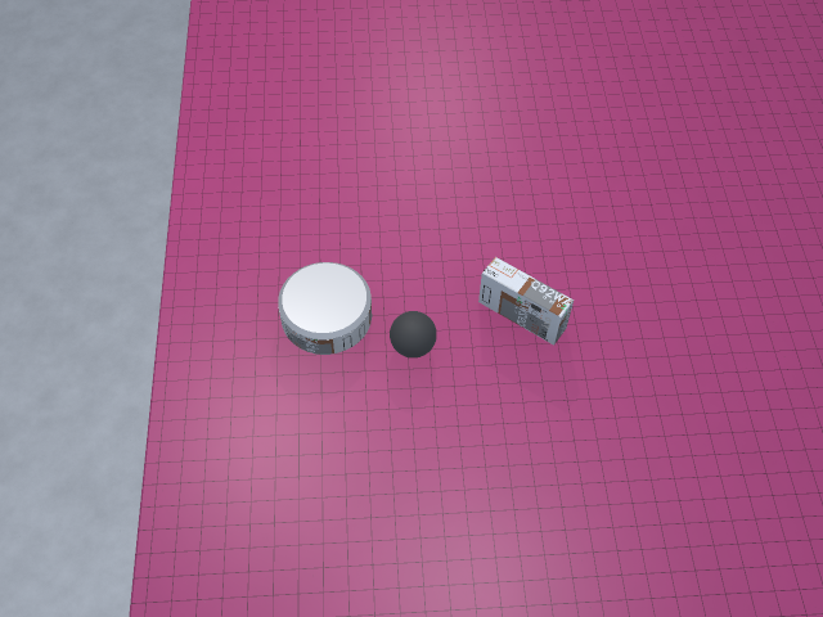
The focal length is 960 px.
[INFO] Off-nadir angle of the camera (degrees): 33°
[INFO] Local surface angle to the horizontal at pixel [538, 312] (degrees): 89°
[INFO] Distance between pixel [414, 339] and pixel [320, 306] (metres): 0.092 m
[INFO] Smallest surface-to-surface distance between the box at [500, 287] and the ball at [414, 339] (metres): 0.058 m
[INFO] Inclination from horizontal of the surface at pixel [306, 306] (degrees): 0°
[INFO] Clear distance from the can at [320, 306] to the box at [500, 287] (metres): 0.102 m
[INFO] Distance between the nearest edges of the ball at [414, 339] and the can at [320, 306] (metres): 0.023 m
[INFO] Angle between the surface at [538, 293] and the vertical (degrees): 89°
